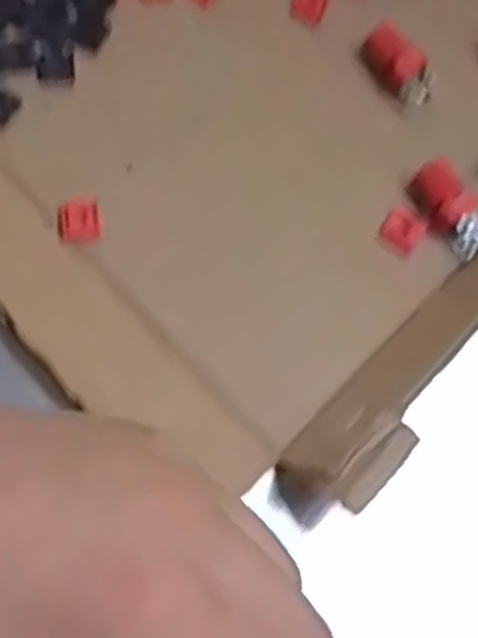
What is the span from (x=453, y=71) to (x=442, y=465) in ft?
0.548

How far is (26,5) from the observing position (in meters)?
0.294

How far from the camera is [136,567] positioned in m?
0.171

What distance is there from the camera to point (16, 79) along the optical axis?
0.927ft

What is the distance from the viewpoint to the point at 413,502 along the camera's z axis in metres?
0.370

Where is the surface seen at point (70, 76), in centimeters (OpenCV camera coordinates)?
(-6.3, -9.0, 28.7)

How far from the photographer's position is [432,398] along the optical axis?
362 mm

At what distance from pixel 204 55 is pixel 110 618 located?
21.6cm

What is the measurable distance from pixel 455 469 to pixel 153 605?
0.230m

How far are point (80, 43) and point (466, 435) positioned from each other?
0.231 meters

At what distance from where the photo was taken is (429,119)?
0.313m

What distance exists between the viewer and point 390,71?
0.297 metres

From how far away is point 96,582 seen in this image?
168 millimetres

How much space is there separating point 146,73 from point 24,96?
0.049m

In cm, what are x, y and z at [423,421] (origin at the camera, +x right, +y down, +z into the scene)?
(7.8, 4.2, 36.3)

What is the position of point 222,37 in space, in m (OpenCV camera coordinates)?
(-0.006, -0.111, 0.309)

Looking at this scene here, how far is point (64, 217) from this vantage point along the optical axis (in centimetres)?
26.9
